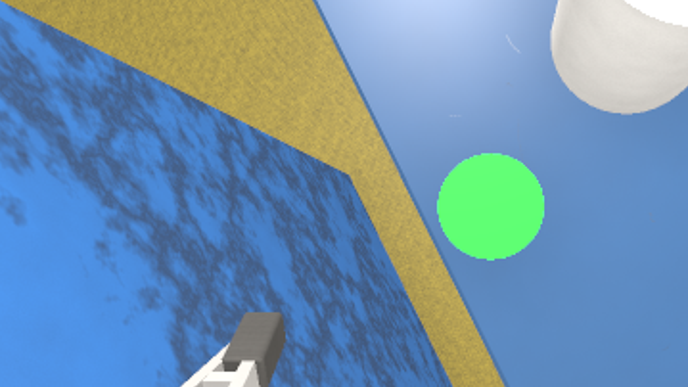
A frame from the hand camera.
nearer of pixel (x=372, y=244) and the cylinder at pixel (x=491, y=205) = cylinder at pixel (x=491, y=205)
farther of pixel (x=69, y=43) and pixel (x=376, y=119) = pixel (x=69, y=43)
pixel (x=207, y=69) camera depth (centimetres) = 109
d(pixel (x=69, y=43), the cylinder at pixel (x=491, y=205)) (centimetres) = 27
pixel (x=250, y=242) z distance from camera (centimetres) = 48
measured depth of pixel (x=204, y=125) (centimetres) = 51
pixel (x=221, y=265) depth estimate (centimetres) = 41
